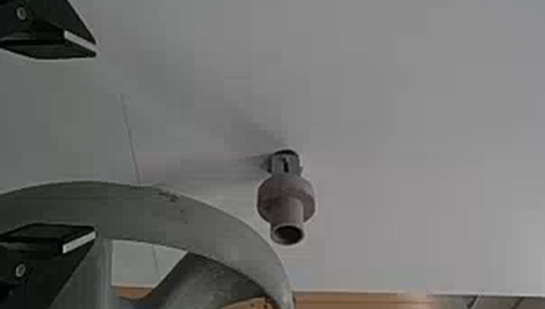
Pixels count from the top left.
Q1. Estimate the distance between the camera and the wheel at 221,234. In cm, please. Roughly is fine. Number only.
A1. 25

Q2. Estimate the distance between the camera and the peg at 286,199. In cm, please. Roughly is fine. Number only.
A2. 44

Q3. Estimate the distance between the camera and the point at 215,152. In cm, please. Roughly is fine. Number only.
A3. 51

